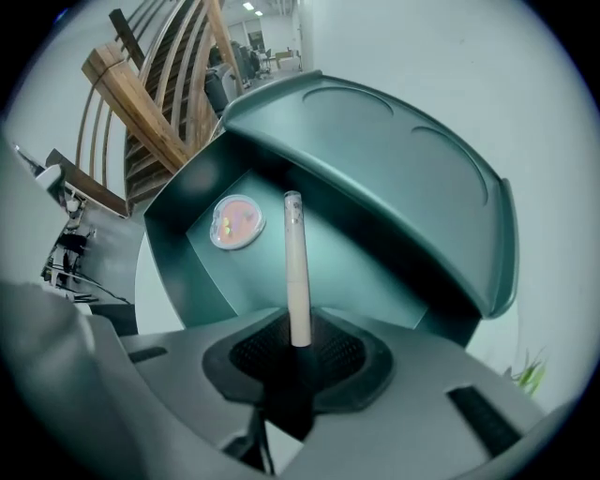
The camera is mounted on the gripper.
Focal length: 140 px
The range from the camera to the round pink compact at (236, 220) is twelve centimetres.
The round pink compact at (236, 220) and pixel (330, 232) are nine centimetres apart.
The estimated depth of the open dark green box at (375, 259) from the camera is eleven centimetres.
